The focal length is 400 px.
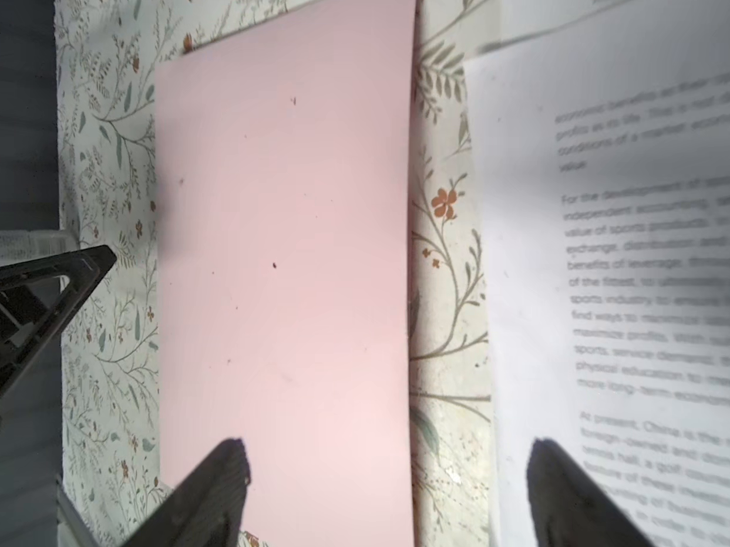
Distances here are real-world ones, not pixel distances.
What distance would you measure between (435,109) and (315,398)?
0.159 m

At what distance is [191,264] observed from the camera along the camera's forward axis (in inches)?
12.20

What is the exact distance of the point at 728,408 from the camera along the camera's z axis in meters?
0.113

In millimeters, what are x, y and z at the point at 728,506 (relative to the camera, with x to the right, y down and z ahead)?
(107, 64, 116)

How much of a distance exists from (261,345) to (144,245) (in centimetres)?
20.9

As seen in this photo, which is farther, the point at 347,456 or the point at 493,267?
the point at 347,456

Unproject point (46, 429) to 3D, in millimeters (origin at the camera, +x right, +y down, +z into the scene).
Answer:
(-484, 221, 660)

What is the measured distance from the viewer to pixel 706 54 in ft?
0.346

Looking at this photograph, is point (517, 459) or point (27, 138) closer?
point (517, 459)

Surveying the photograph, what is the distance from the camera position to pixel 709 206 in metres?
0.110

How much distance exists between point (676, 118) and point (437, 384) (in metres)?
0.130

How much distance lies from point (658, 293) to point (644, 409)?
0.118ft

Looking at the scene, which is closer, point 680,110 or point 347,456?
point 680,110

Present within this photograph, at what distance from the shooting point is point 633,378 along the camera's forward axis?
0.420 ft

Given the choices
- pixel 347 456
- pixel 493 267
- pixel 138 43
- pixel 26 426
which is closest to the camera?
pixel 493 267

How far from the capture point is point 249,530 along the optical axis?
0.971 ft

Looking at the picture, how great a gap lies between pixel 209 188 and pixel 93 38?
327 millimetres

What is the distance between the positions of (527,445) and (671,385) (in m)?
0.055

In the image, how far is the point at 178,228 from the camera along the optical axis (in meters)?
0.321

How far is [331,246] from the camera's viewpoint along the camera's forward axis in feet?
0.697

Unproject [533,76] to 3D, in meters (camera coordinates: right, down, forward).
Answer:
(0.062, -0.068, 0.136)

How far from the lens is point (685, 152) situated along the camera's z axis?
111 mm

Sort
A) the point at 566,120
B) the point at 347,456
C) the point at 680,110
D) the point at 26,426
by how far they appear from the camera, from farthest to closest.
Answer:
the point at 26,426 → the point at 347,456 → the point at 566,120 → the point at 680,110
